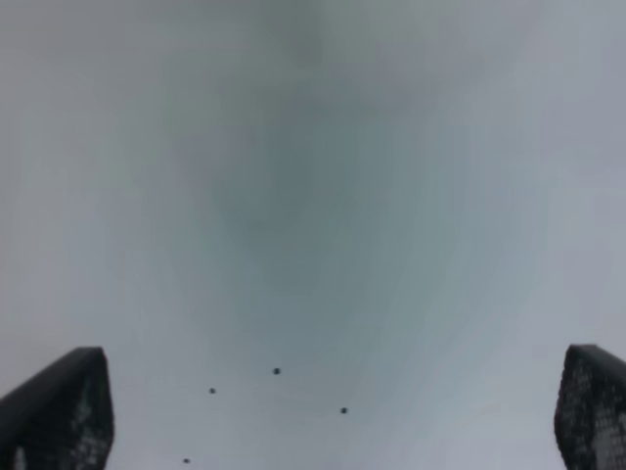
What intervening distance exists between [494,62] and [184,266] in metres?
0.160

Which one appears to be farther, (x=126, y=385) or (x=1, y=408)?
(x=126, y=385)

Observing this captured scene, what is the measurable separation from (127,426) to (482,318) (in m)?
0.167

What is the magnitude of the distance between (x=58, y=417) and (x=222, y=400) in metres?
0.172

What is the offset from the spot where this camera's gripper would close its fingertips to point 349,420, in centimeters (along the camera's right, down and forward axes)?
(1.3, 5.4, 15.2)

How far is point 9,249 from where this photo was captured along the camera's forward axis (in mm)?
261

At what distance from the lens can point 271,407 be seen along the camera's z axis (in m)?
0.271

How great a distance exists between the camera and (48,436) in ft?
0.332

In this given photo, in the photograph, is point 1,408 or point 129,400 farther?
point 129,400

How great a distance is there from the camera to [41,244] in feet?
0.855

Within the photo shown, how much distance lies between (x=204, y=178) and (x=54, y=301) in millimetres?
85

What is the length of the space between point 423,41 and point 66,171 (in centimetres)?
16.2

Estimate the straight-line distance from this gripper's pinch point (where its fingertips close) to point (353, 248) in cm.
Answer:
14.6

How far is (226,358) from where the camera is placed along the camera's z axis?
26.8 cm

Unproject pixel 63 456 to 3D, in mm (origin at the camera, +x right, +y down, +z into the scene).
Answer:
(-44, 39, 106)

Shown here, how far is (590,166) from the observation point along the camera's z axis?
10.28 inches

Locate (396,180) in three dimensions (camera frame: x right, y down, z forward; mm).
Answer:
(36, -24, 260)

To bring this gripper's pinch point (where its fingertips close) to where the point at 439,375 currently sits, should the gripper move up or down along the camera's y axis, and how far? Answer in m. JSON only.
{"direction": "down", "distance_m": 0.033}

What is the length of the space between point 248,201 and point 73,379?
0.517 ft

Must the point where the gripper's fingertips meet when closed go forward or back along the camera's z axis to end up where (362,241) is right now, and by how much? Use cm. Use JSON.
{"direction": "forward", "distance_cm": 14.3}

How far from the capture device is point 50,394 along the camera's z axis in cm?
10.1

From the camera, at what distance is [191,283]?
264mm

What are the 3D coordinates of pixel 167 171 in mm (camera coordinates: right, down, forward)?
(-64, -28, 258)

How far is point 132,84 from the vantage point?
0.254 m
